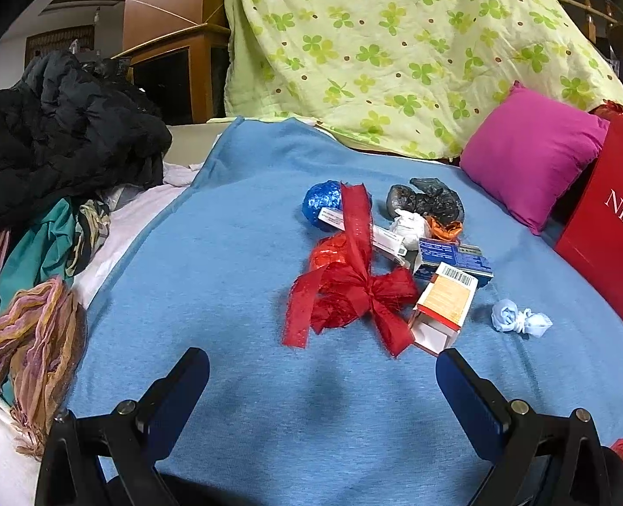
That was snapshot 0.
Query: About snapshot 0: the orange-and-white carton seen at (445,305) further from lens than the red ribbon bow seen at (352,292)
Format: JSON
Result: {"estimate": false}
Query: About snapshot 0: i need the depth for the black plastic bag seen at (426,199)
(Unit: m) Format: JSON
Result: {"estimate_m": 0.373}
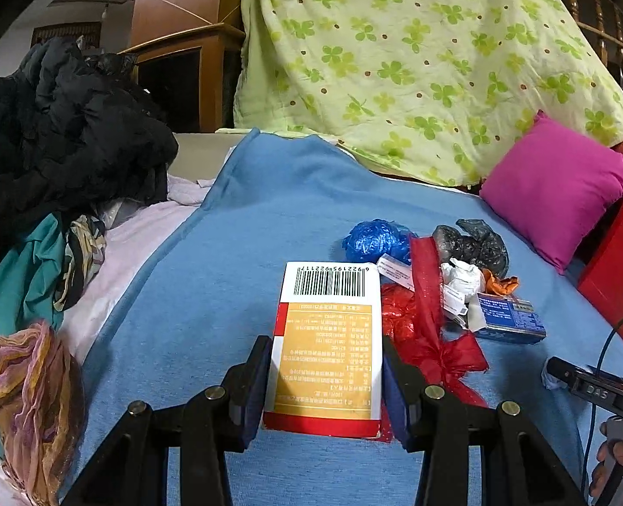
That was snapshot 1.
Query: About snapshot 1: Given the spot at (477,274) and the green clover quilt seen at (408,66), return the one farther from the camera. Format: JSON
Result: {"estimate": "green clover quilt seen at (408,66)"}
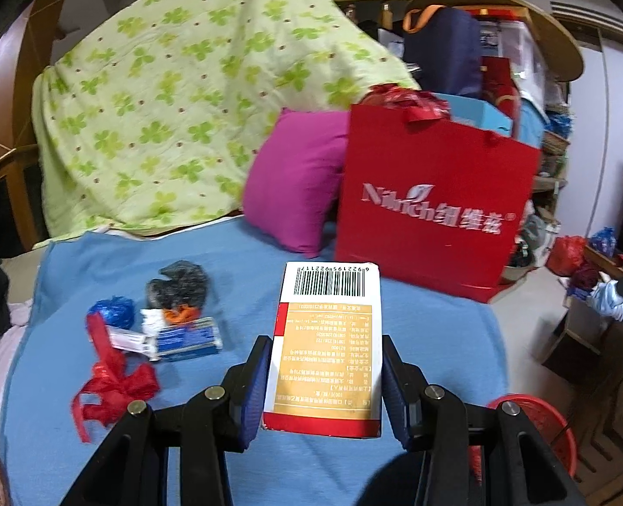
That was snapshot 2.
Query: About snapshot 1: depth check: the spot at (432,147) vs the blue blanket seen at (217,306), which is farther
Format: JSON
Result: {"estimate": "spot at (432,147)"}
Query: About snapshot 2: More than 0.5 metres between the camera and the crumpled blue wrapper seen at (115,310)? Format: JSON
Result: {"estimate": false}
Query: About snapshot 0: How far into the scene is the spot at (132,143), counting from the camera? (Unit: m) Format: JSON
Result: {"estimate_m": 0.394}
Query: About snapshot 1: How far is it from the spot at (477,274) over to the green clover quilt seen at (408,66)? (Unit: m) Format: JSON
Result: {"estimate_m": 0.843}
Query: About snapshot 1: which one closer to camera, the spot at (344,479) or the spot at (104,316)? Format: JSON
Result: {"estimate": "spot at (344,479)"}
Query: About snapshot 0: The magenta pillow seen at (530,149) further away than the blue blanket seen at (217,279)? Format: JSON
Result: {"estimate": true}
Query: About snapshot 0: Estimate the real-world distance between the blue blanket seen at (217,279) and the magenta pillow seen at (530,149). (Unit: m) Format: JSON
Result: {"estimate_m": 0.646}
